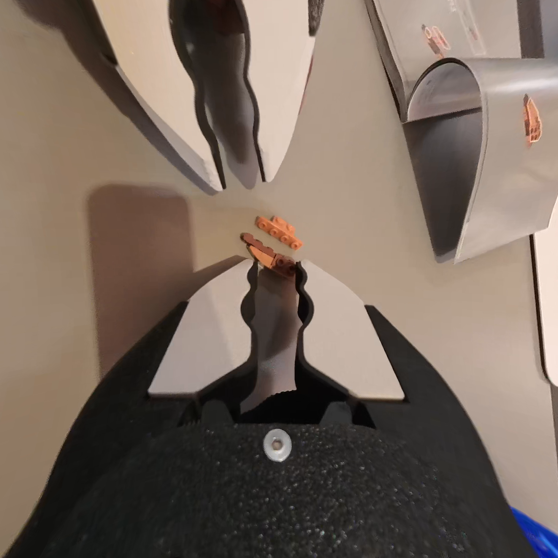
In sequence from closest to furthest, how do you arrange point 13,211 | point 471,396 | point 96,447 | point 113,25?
point 96,447
point 113,25
point 13,211
point 471,396

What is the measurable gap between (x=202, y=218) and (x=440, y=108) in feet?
0.72

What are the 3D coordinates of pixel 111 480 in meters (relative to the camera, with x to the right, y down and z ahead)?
(-0.031, 0.037, 0.044)

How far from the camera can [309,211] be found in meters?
0.16

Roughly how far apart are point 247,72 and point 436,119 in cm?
20.4

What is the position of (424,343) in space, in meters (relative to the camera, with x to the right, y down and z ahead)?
(0.119, 0.053, 0.197)

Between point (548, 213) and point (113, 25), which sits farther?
point (548, 213)

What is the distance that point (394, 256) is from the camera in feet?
0.62

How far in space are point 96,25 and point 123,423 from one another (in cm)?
12.0

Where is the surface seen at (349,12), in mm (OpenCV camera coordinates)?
(53, -201, 180)

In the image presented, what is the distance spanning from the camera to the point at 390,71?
0.19 meters

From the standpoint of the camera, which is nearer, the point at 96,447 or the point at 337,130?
the point at 96,447

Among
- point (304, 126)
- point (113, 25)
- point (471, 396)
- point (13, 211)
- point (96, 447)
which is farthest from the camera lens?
point (471, 396)

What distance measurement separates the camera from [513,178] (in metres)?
0.18

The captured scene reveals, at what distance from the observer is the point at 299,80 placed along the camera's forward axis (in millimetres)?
93

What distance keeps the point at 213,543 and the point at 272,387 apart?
0.12 metres

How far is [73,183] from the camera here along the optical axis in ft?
0.38

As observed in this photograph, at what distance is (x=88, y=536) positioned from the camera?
0.125ft

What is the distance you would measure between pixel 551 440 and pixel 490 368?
131 mm

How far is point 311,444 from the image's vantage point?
0.05 metres

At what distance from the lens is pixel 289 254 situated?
0.516 ft

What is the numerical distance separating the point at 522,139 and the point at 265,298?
0.21 meters

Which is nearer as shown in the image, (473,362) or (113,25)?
(113,25)
